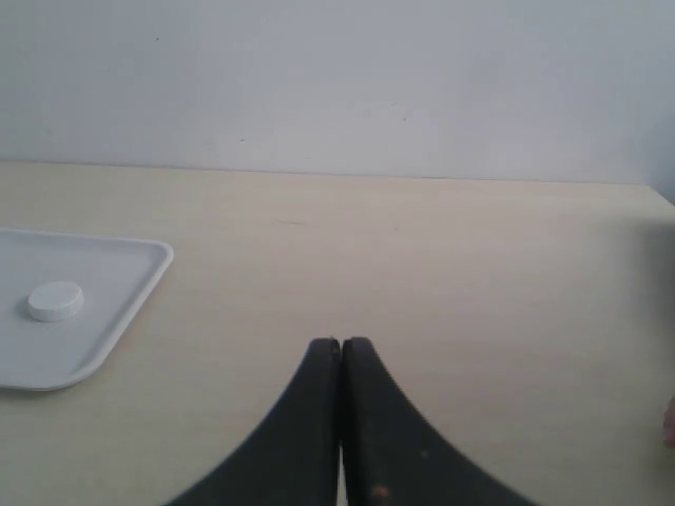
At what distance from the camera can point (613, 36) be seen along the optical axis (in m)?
0.588

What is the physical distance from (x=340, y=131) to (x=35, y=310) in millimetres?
394

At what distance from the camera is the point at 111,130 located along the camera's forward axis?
0.671m

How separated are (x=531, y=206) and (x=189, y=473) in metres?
0.490

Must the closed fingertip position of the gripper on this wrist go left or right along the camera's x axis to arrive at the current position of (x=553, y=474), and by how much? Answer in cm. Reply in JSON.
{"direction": "right", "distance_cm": 12.8}

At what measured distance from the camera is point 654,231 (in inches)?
23.16

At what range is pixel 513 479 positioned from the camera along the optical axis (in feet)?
1.018

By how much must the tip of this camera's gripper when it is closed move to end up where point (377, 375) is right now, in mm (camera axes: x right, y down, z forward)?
(6, -7, -24)

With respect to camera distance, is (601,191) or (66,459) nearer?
(66,459)

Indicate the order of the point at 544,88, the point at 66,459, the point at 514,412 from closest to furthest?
the point at 66,459, the point at 514,412, the point at 544,88

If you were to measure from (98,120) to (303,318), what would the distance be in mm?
418

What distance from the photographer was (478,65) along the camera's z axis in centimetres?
61.0

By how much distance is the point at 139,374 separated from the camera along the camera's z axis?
37.1cm

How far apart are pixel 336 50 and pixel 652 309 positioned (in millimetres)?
420

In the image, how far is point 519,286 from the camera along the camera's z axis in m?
0.483

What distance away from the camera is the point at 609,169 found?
0.676 m

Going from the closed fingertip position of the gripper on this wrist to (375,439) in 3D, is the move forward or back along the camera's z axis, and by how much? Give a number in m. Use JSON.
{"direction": "back", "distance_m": 0.043}

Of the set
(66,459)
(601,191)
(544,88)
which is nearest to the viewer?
(66,459)

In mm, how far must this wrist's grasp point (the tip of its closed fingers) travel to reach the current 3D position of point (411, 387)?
266

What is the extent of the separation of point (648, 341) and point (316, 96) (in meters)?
0.431

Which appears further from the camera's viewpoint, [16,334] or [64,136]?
[64,136]

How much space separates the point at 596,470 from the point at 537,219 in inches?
13.23

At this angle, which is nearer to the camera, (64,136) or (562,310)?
(562,310)

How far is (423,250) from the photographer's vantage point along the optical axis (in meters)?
0.533

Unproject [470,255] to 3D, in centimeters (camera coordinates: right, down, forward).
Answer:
(13.7, 2.3, 52.8)

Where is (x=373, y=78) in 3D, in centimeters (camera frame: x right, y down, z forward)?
(4.6, -18.5, 62.2)

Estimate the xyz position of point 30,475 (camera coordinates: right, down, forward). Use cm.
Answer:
(-17.5, 14.0, 30.1)
